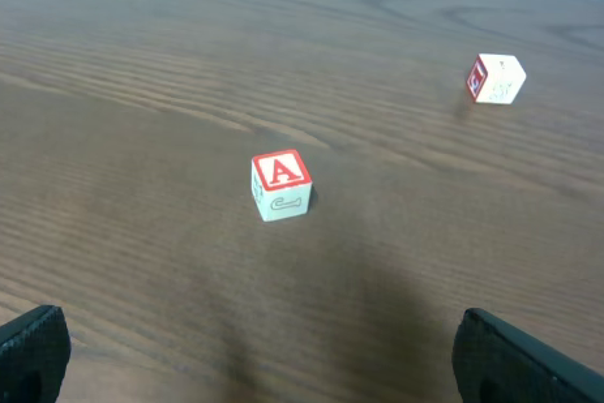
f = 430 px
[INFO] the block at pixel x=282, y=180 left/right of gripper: right
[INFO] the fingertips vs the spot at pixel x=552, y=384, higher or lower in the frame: higher
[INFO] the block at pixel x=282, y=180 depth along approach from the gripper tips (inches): 6
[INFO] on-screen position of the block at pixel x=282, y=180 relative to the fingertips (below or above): above
